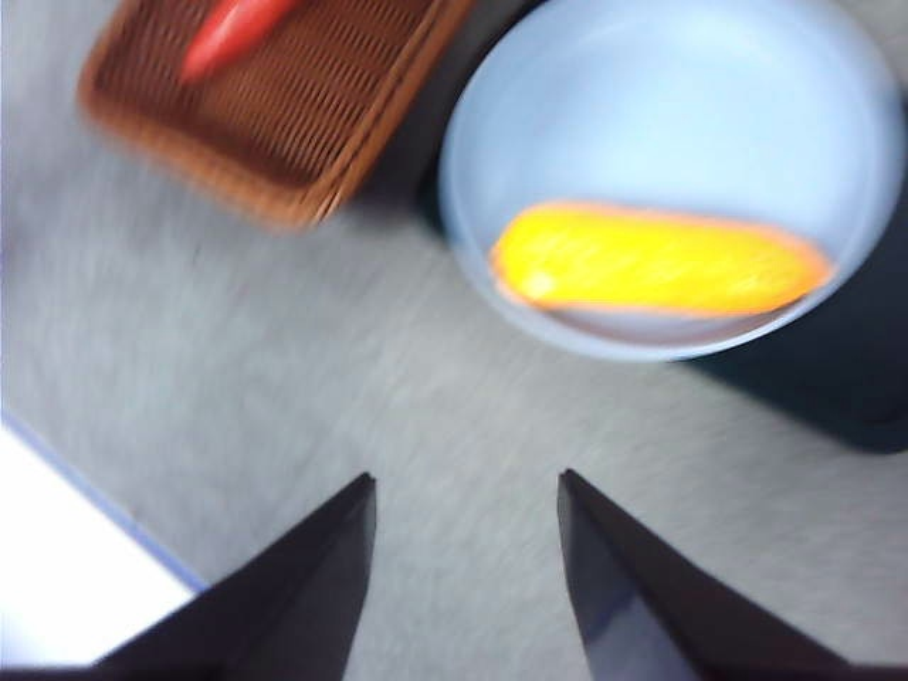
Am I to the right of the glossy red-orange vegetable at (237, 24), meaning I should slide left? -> Yes
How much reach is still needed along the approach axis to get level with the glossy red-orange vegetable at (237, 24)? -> ~31.0 centimeters
